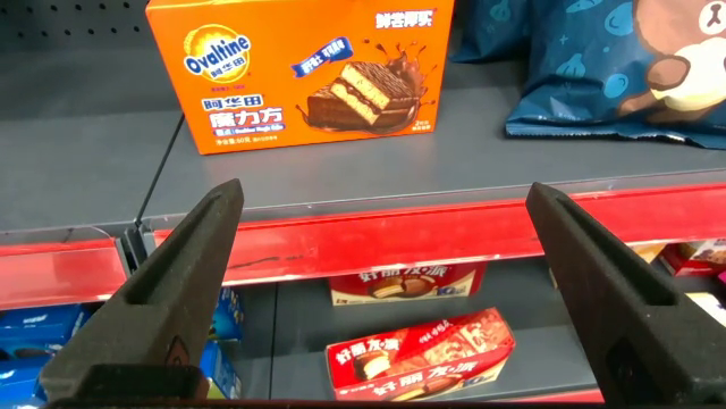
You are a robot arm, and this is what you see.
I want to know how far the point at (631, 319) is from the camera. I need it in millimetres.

roughly 75 mm

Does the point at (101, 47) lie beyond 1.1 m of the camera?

no

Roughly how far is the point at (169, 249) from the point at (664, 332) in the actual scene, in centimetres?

roughly 10.5 cm

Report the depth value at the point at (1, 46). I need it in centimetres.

roughly 43.8 cm

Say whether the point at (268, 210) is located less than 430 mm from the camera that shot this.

yes

